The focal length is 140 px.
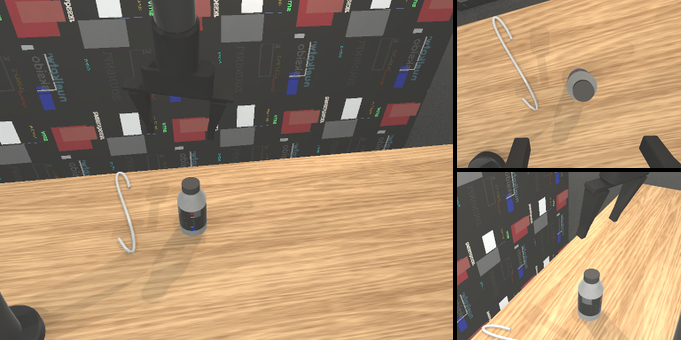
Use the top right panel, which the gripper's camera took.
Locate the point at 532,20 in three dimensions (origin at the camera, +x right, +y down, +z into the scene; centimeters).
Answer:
(-7.5, -12.9, 28.4)

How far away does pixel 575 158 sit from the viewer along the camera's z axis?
34.0 centimetres

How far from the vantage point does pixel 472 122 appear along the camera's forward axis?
32.8 cm

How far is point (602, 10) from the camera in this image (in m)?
0.28

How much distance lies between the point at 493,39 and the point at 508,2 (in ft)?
2.54

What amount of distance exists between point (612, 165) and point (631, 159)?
0.05m

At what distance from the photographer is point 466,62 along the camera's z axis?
0.990 ft

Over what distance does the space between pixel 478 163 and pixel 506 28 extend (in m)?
0.32

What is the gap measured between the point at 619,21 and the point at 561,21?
113mm

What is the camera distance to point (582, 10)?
0.918 ft

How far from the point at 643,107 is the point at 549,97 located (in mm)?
201

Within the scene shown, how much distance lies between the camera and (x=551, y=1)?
277mm

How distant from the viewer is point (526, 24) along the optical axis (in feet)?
0.94

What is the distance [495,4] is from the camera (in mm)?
895

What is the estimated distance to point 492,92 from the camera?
31.4 cm

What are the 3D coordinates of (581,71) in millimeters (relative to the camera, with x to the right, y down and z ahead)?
(19, -19, 228)

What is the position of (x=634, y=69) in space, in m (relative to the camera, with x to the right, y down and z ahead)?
(0.133, -0.031, 0.299)
